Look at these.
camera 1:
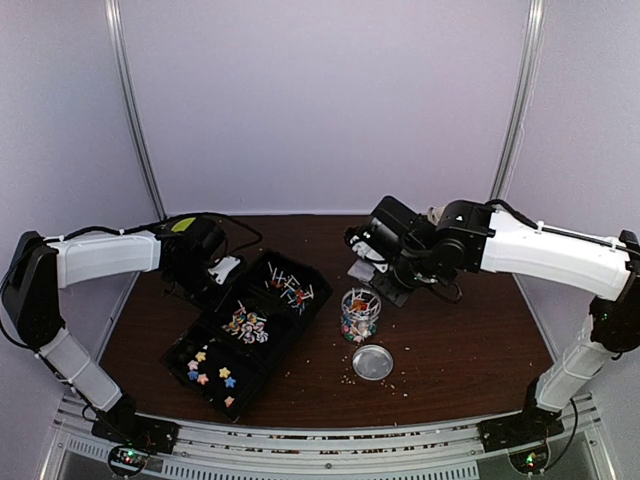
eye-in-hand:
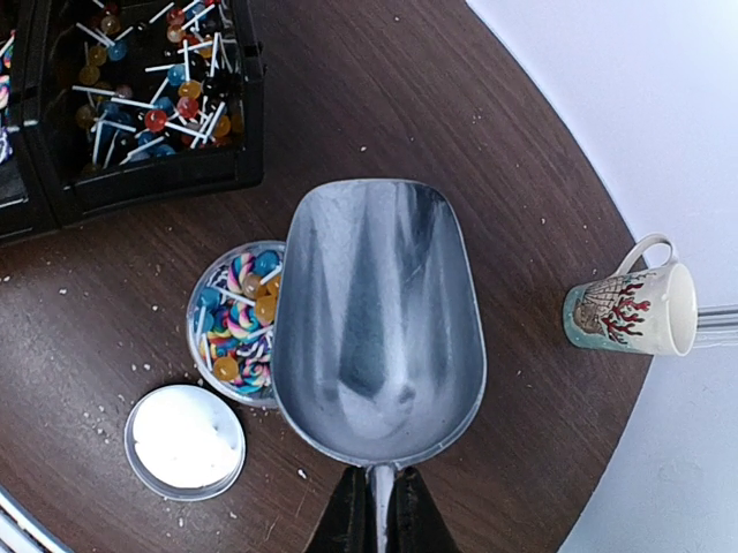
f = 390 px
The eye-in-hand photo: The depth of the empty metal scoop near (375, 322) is 4.9 inches.
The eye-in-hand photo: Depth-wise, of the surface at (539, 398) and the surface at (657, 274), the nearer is the surface at (657, 274).
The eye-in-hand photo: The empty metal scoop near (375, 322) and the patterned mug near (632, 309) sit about 12.6 inches from each other.
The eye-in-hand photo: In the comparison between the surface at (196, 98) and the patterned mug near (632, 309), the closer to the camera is the surface at (196, 98).
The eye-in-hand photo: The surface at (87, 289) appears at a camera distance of 8.8 inches.
